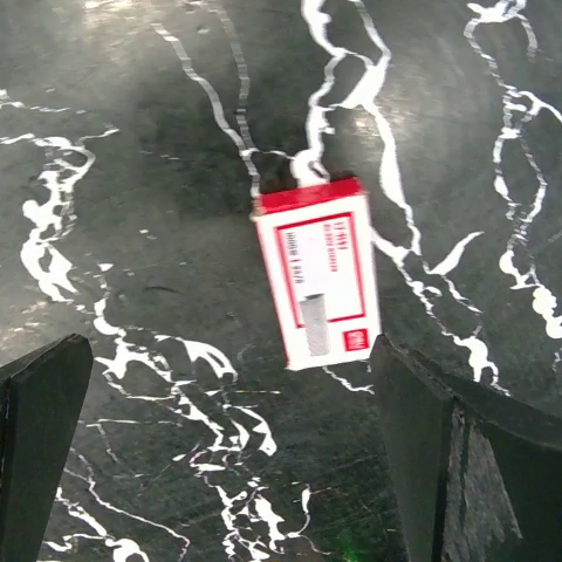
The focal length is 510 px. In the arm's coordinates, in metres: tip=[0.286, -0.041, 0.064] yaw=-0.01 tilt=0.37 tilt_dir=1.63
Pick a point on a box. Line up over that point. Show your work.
Box: at (313, 219)
Going straight down, the gripper lands at: (235, 264)
Error right in the picture ≈ 0.028 m
Error up in the picture ≈ 0.024 m
Picture right, in the arm's axes = (cos(yaw), sin(yaw)) = (cos(-0.01), sin(-0.01)) = (1.000, -0.010)
Picture up, in the arm's axes = (-sin(yaw), cos(yaw)) = (0.010, 1.000)
Move = error right × picture right + error up × picture up = 0.028 × (1.000, -0.010) + 0.024 × (0.010, 1.000) = (0.028, 0.024) m
Target = tip + move = (0.286, -0.041) + (0.028, 0.024) = (0.314, -0.017) m
Length of the move = √(0.028² + 0.024²) = 0.037 m
Lined up before moving (within 0.02 m)? 0.037 ≥ 0.02, so no
